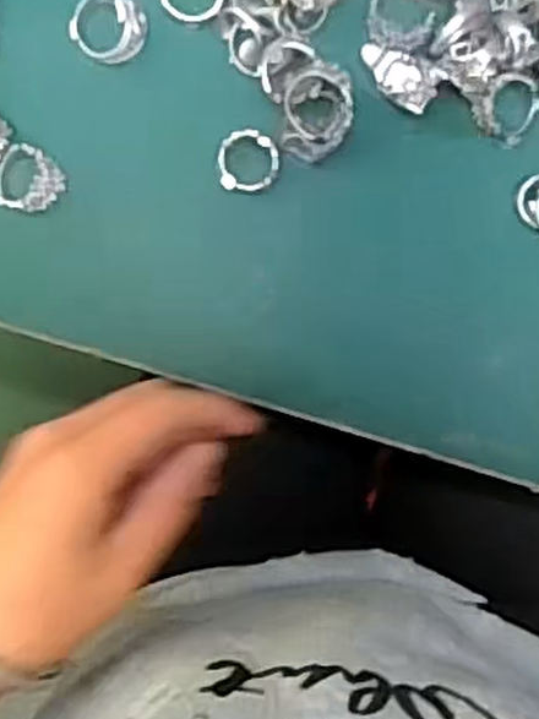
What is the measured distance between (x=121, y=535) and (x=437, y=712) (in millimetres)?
112

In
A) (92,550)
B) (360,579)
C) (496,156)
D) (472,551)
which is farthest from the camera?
(472,551)

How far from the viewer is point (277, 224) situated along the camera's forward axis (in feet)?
1.174

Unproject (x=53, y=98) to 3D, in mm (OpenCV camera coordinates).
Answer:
(-80, -97, 356)

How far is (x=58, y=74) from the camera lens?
35.5 centimetres

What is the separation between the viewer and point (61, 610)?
29.8 centimetres

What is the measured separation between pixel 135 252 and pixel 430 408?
125 millimetres

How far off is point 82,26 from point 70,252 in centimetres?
8.2

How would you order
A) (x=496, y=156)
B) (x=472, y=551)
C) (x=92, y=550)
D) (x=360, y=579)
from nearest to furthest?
(x=92, y=550), (x=496, y=156), (x=360, y=579), (x=472, y=551)

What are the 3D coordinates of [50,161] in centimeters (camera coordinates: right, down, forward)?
(-7.9, -7.2, 34.8)

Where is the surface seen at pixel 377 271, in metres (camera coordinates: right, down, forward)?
(0.040, -0.033, 0.357)

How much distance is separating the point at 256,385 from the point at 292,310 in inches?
1.24

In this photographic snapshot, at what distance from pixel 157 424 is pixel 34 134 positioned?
121 mm

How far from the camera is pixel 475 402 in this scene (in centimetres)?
35.6

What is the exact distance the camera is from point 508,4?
347 millimetres

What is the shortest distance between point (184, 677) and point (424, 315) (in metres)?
0.155

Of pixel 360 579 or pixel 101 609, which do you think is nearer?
pixel 101 609

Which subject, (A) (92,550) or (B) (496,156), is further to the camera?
(B) (496,156)

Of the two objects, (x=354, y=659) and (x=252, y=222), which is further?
(x=252, y=222)

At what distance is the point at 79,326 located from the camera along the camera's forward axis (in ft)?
1.185

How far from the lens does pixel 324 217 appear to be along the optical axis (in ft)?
1.169

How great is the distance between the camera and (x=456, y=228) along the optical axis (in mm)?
353

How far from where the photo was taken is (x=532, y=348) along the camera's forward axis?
1.157ft
